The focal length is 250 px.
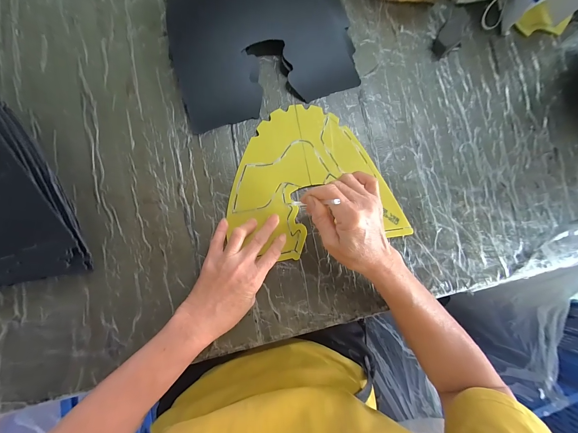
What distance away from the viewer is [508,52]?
42.3 cm

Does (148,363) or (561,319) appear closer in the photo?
(148,363)

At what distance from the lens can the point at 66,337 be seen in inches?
11.72

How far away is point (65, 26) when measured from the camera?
338 mm

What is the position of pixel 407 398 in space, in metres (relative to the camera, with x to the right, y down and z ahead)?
(0.280, 0.432, 0.594)

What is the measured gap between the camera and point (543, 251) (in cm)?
38.6

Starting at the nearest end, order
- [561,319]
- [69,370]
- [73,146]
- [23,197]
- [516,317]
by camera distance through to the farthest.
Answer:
[23,197] < [69,370] < [73,146] < [561,319] < [516,317]

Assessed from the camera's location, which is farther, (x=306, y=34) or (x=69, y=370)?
(x=306, y=34)

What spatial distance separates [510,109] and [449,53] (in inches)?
5.40

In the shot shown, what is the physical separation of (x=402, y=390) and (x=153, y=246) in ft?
2.16

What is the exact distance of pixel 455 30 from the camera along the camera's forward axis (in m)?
0.40

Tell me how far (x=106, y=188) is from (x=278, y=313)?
279 millimetres

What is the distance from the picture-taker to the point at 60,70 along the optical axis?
332mm

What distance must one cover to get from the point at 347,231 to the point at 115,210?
293 millimetres

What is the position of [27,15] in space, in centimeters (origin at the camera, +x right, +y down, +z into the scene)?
(-34.6, -26.6, 33.2)

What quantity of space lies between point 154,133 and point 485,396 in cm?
49.0

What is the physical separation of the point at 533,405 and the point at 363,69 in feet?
2.74

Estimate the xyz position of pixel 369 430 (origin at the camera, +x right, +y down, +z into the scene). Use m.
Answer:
(0.073, 0.195, 0.229)

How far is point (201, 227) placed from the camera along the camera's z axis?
338 millimetres

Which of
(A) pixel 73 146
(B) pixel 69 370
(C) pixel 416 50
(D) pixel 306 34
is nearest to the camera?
(B) pixel 69 370

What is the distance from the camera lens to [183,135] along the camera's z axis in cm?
34.7

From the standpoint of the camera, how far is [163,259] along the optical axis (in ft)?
1.07

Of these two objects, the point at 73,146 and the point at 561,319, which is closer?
the point at 73,146
